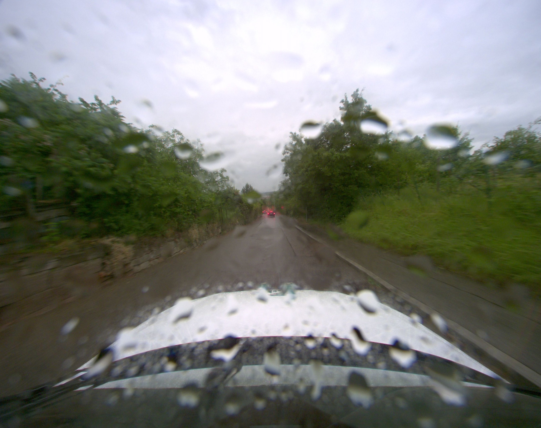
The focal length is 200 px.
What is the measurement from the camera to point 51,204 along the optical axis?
3.63 meters

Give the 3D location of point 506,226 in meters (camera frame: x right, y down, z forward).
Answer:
(4.43, 0.25, 3.85)

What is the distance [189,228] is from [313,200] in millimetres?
11882

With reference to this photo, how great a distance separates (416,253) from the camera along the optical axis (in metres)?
4.84

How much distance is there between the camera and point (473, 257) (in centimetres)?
384

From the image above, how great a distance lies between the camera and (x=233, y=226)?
17256 millimetres

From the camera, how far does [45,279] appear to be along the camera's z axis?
3011 millimetres

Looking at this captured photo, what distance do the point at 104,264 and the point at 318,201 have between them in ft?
46.1

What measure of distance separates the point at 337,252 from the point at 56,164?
6.93m

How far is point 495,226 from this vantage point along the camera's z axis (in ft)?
12.8

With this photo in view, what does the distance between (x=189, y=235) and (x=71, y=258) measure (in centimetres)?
484

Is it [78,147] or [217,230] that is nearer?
[78,147]

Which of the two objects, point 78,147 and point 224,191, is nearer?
point 78,147

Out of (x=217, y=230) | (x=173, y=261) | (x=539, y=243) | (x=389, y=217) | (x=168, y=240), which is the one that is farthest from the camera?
(x=217, y=230)

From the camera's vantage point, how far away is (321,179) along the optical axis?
1241 cm

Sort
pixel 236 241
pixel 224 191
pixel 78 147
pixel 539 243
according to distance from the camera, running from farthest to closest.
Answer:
pixel 224 191
pixel 236 241
pixel 78 147
pixel 539 243

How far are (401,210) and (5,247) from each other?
937 centimetres

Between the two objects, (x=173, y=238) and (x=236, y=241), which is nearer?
(x=173, y=238)

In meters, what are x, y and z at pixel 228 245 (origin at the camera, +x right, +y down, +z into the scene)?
(-1.94, 1.38, 8.65)

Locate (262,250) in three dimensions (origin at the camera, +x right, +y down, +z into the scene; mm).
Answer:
(-441, 1398, 7713)

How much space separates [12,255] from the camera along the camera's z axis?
2809 mm

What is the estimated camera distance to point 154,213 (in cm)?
605

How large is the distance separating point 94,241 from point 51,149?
6.61 feet
